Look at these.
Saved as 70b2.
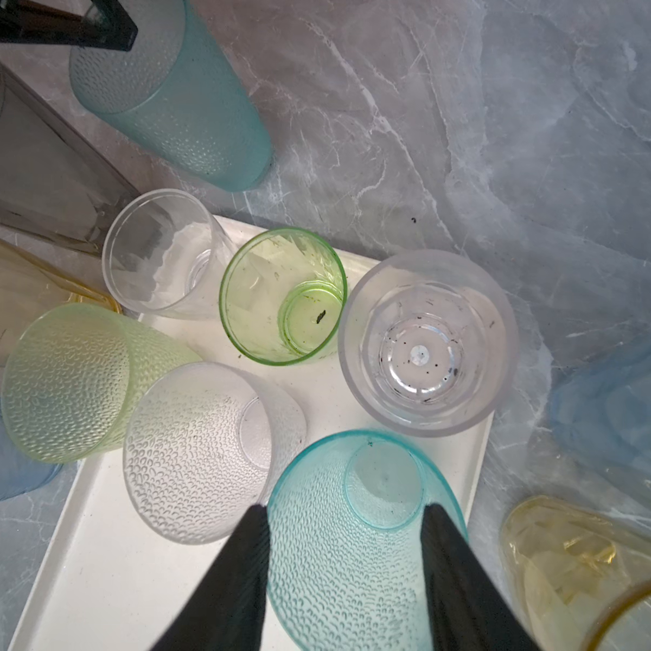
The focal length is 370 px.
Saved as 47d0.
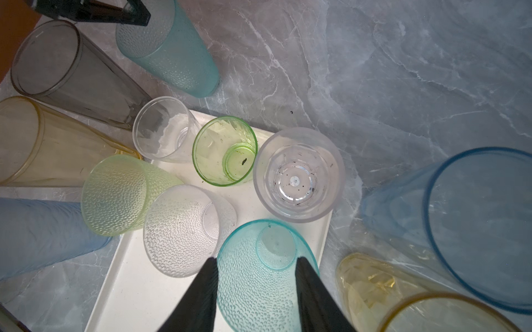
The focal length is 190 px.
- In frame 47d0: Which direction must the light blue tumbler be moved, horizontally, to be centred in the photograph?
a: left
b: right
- b
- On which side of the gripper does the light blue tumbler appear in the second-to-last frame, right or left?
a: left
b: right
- a
